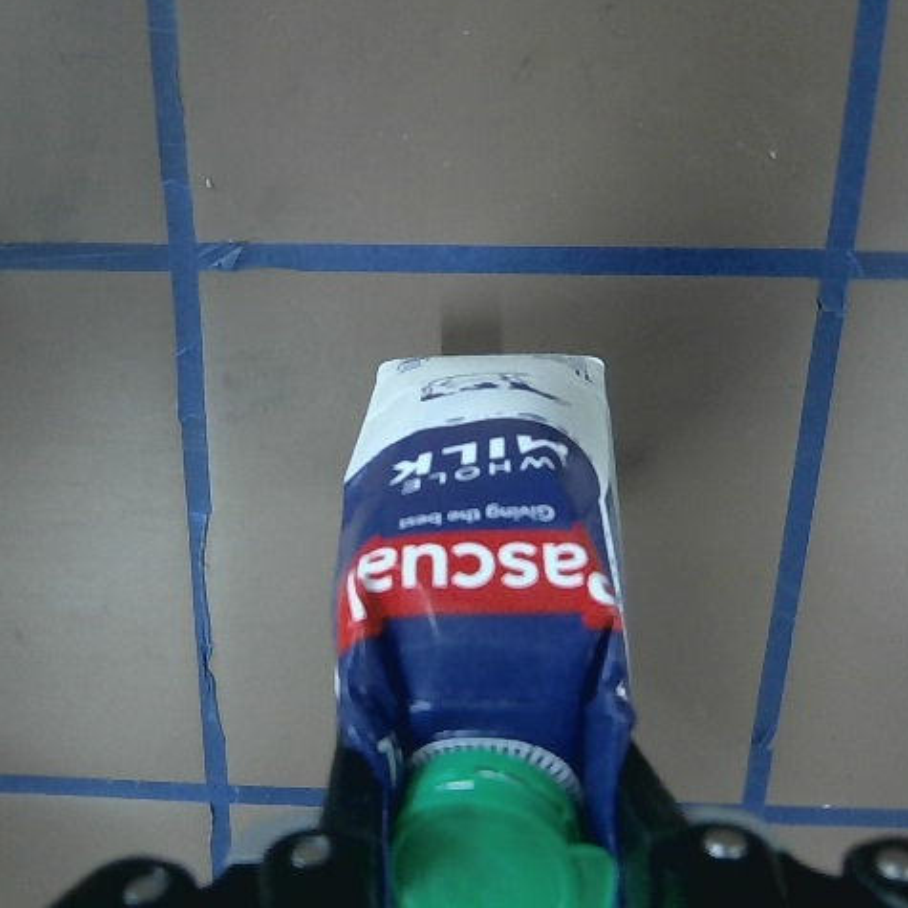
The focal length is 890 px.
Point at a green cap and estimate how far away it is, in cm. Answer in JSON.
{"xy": [490, 832], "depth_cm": 12.9}
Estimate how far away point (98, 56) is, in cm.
30.8
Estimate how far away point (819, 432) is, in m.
0.34
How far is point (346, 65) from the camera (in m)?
0.30
